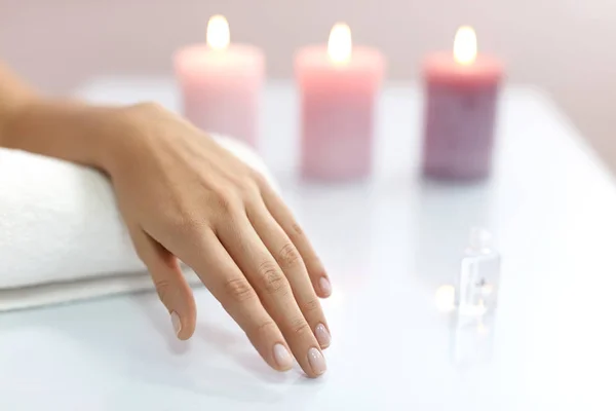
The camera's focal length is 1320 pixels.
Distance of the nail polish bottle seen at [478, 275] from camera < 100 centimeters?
yes
